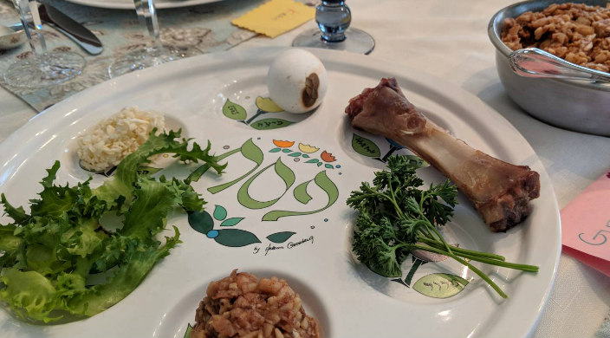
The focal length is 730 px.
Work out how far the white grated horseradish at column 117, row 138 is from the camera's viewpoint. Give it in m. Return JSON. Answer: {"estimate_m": 0.519}
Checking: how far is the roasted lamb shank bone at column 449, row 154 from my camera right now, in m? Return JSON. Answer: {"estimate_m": 0.500}
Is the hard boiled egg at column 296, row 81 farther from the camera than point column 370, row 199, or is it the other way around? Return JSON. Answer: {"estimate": "hard boiled egg at column 296, row 81"}
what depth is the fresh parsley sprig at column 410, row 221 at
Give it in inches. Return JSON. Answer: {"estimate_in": 17.3}
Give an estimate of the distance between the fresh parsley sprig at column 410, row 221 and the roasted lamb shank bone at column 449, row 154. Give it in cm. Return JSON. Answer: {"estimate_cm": 8.0}
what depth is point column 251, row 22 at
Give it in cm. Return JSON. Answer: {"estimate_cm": 71.9}
